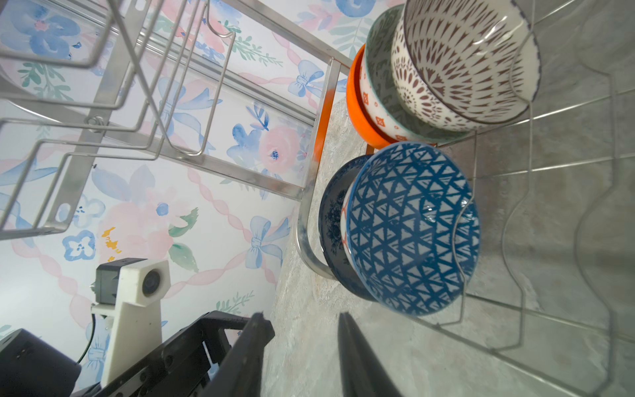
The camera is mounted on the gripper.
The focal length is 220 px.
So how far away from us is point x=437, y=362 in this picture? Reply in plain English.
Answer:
Measured from the camera, point x=437, y=362 is 21.5 cm away.
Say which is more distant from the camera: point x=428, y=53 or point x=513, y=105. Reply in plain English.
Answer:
Comparing point x=428, y=53 with point x=513, y=105, the object at greater depth is point x=428, y=53.
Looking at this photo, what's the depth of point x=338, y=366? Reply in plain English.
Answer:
Point x=338, y=366 sits 33.0 cm from the camera.
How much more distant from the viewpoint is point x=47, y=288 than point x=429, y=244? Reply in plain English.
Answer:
From the camera, point x=47, y=288 is more distant than point x=429, y=244 by 26.8 cm.
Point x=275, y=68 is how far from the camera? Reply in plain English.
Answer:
In this image, the depth of point x=275, y=68 is roughly 54.8 cm.
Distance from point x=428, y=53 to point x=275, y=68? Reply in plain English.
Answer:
The straight-line distance between point x=275, y=68 and point x=428, y=53 is 43.1 cm.
